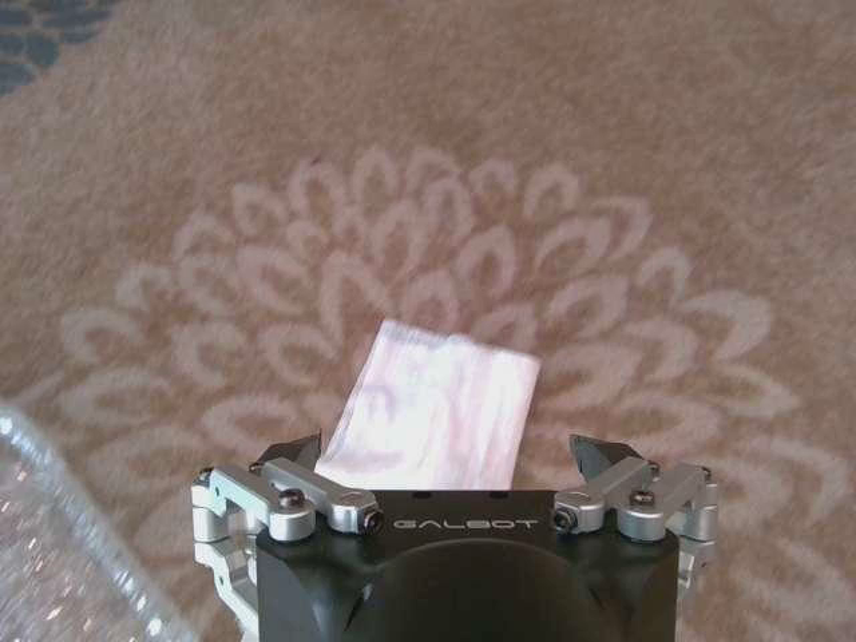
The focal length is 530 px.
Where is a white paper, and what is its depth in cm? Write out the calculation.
Location: (435, 413)
Endpoints: (350, 397), (519, 438)
Size in the image = √((519 − 350)² + (438 − 397)²) = 174 px
Physical size ≈ 9.5 cm
Depth = focal length × physical size ÷ size in the image = 530 × 9.5 ÷ 174 = 28.9 cm
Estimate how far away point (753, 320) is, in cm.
31.5
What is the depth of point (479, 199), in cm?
36.2
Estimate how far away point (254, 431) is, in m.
0.287
